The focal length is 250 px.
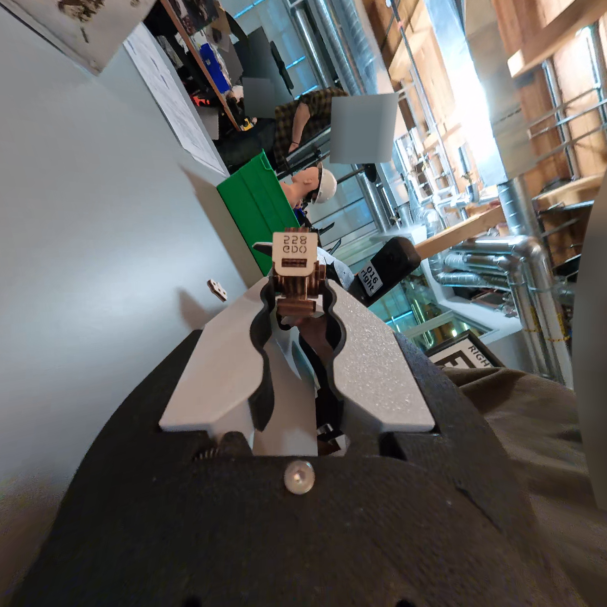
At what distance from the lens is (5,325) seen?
84 millimetres

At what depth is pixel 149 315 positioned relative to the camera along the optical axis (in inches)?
5.87

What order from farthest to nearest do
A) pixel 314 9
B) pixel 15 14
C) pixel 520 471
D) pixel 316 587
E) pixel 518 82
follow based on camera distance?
pixel 314 9 → pixel 518 82 → pixel 520 471 → pixel 15 14 → pixel 316 587

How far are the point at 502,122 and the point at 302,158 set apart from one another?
2033mm

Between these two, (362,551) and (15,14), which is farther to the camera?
(15,14)

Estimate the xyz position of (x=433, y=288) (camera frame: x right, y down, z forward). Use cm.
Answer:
(218.3, -25.8, 428.3)

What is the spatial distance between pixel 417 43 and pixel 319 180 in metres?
3.559

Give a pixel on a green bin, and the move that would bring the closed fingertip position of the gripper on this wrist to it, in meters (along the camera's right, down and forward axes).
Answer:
(256,210), offset (-0.083, -0.150, 0.297)

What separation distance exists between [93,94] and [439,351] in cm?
97.4

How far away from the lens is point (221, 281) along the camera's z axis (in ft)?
0.905

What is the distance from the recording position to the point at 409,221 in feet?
16.390

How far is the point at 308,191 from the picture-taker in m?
1.736

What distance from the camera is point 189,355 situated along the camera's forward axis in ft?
0.271

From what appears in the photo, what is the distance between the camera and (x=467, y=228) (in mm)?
2812

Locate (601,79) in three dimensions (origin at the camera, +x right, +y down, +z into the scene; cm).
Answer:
(229.6, -172.6, 196.2)

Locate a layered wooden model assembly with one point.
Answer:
[295, 282]

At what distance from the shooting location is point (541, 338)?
2558mm

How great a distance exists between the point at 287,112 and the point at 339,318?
93.84 inches

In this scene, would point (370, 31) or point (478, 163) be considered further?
point (370, 31)
